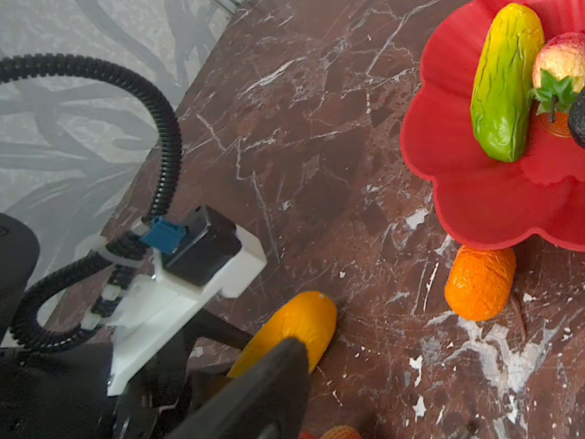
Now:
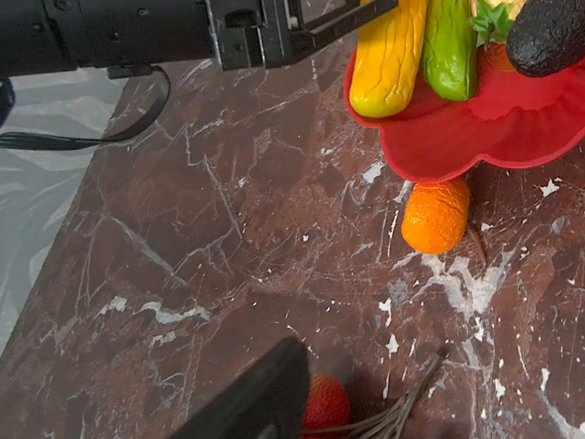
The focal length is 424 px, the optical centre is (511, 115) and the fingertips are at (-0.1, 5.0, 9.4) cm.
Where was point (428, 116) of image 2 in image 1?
[477, 173]
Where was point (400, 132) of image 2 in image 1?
[449, 186]
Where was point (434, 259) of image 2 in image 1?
[471, 323]
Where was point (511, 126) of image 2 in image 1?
[564, 197]
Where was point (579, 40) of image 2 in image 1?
out of view
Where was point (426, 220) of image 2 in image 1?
[472, 286]
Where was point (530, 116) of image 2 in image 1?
[584, 188]
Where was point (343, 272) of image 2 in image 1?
[376, 319]
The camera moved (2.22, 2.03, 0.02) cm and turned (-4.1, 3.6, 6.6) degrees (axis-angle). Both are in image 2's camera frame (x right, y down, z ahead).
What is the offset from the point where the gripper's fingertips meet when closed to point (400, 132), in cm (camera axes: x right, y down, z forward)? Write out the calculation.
In image 1: (449, 186)
Lens distortion: small, but non-square pixels can throw off triangulation
Depth by eye ≈ 29.5 cm
Right of the camera = (x − centre x) × depth / focal length = (400 − 511) × 29.5 / 424 = -7.7 cm
Down from the camera = (y − centre y) × depth / focal length = (132 − 115) × 29.5 / 424 = 1.2 cm
From the fingertips = (right, down, depth) − fingertips = (-7.7, 1.2, 29.5) − (-0.1, 5.0, 9.4) = (-7.6, -3.8, 20.1) cm
Between the fingers? no
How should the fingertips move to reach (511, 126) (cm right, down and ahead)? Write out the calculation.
In image 1: (564, 197)
Lens distortion: small, but non-square pixels can throw off triangulation
Depth by eye ≈ 29.0 cm
Right of the camera = (x − centre x) × depth / focal length = (511 − 511) × 29.0 / 424 = 0.0 cm
Down from the camera = (y − centre y) × depth / focal length = (126 − 115) × 29.0 / 424 = 0.8 cm
From the fingertips = (right, down, depth) − fingertips = (0.0, 0.8, 29.0) − (-0.1, 5.0, 9.4) = (0.1, -4.2, 19.6) cm
Between the fingers? no
